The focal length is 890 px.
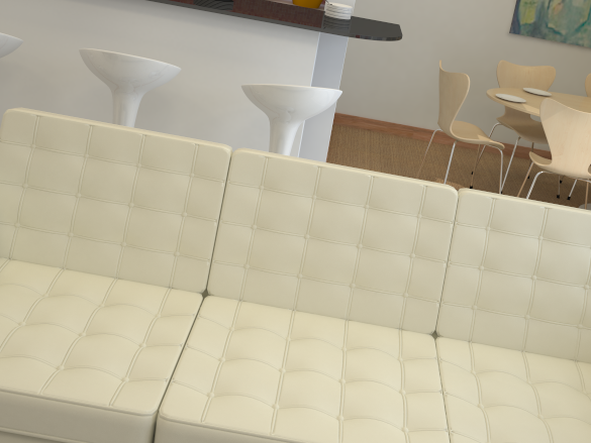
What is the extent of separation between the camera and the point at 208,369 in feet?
8.65

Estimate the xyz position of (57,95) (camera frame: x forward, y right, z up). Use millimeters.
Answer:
(4470, -1188, 631)

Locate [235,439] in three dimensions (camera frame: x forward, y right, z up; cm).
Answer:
(238, -15, -56)

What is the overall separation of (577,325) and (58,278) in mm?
1739

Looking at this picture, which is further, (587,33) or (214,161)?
(587,33)

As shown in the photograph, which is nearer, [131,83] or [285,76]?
[131,83]

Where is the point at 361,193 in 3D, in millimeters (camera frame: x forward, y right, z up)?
(3029, 223, 96)

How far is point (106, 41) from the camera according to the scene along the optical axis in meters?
4.36

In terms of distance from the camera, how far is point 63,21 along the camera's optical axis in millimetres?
4343

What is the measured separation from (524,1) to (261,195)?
4.83m

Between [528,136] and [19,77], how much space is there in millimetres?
3588

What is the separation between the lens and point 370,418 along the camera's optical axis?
2535 mm

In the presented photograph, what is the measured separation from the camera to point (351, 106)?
24.7 ft

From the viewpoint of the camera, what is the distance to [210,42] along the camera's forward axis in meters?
4.32

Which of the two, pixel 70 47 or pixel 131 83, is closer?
pixel 131 83

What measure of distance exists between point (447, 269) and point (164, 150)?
3.40 feet

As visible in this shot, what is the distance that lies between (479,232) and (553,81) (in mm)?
4025

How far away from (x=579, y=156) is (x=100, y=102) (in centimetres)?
284

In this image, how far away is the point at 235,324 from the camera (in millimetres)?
2941

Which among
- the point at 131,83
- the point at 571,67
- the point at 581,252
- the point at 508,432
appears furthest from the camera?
the point at 571,67

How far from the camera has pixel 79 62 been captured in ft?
14.4

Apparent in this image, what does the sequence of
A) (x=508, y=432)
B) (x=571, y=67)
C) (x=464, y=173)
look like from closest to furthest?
(x=508, y=432) < (x=464, y=173) < (x=571, y=67)

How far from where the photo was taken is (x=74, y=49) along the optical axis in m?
4.39
